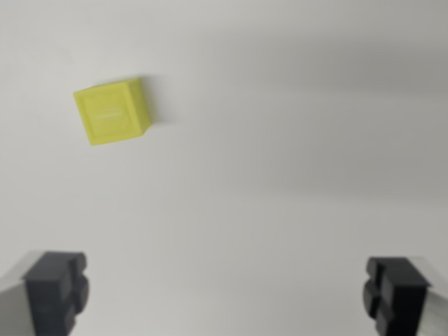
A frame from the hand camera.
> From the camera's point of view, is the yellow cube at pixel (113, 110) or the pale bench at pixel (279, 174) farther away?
The pale bench, it's more distant.
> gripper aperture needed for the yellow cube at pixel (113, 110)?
roughly 7.6 cm
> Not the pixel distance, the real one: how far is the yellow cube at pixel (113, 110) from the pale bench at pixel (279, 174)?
20.4 cm or so.
